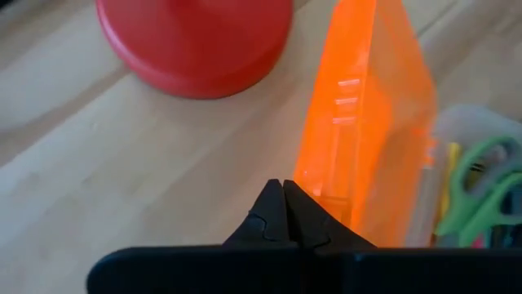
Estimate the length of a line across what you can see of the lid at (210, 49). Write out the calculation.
Real size ≈ 11.1 cm
Edges: (114, 49), (281, 49)
Size in pixels = 281 - 114 = 167 px
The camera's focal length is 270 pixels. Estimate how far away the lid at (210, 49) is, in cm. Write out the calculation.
Depth = focal length · real size / size in pixels = 270 · 11.1 / 167 = 17.9 cm
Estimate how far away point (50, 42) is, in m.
0.181
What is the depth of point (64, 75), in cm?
18.0
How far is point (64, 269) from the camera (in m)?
0.170
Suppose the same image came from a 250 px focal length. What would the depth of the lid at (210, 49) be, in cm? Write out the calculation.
Depth = focal length · real size / size in pixels = 250 · 11.1 / 167 = 16.6 cm
